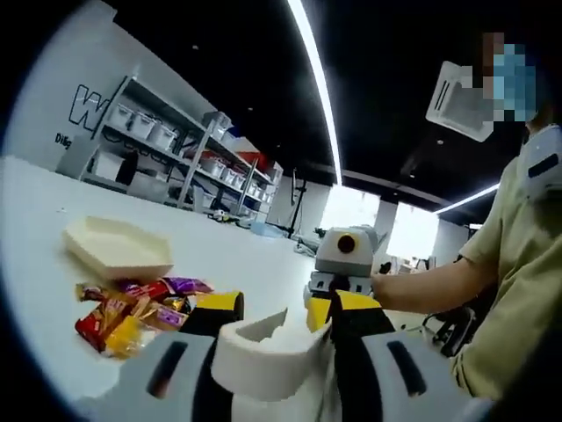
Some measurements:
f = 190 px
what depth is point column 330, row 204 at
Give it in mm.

Roughly 5574 millimeters.

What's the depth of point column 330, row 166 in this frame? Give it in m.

Roughly 4.760 meters.

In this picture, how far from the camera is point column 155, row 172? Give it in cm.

Roughly 203.0 centimeters.

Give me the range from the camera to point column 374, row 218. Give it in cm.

Roughly 509.1 centimeters.

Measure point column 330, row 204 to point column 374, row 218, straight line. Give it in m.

Roughly 1.431 meters.

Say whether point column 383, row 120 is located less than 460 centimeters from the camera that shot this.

Yes.

